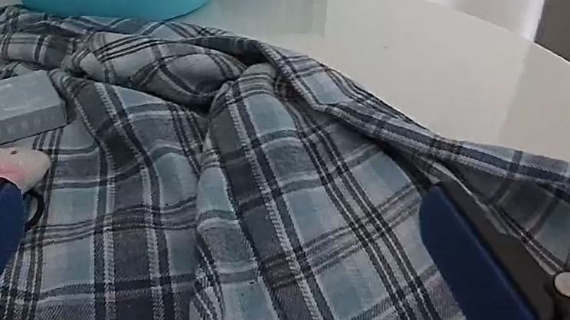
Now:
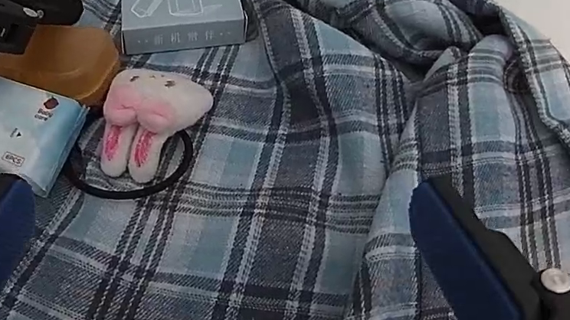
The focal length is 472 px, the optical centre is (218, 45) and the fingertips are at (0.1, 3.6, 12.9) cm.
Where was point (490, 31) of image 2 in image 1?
[254, 62]
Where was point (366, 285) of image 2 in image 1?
[205, 249]
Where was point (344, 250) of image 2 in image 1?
[183, 241]
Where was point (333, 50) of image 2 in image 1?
[133, 103]
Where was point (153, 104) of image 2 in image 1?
[5, 166]
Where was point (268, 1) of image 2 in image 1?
[76, 82]
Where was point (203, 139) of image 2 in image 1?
[50, 194]
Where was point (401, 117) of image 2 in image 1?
[199, 140]
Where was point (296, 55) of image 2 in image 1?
[106, 114]
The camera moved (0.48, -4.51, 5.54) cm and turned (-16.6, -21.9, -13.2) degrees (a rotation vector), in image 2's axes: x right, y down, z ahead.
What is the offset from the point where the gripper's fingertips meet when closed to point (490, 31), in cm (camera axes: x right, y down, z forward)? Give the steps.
Match in image 1: (254, 62)
Lens distortion: large, but it mostly cancels out here
With the camera's turn undone = (254, 62) rotated by (16.6, 21.9, 13.2) degrees = (466, -52)
Shift in y = -52 - 31 = -83 px
Pixels from centre = -52 - 45 = -97 px
Depth = (focal length · move down - pixels from centre · move ahead) / shift = (472 · (-4.51) - (-97) · 5.54) / (-83) = (-2128.72 - (-537.38)) / (-83) = -1591.34 / (-83) = 19.2 cm
Right of the camera ≈ 12.6 cm
Down from the camera ≈ -0.7 cm
From the fingertips = (right, down, depth) - fingertips = (12.6, -0.7, 19.2) - (0.1, 3.6, 12.9) = (12.5, -4.3, 6.3) cm
If I closed now, would that point be between the fingertips? no
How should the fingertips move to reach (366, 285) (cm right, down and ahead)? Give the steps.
Match in image 1: (205, 249)
Lens distortion: too large to triangulate
Depth by eye ≈ 13.4 cm
Right of the camera ≈ 4.8 cm
Down from the camera ≈ 7.8 cm
From the fingertips = (right, down, depth) - fingertips = (4.8, 7.8, 13.4) - (0.1, 3.6, 12.9) = (4.7, 4.2, 0.5) cm
If I closed now, would that point be between the fingertips? no
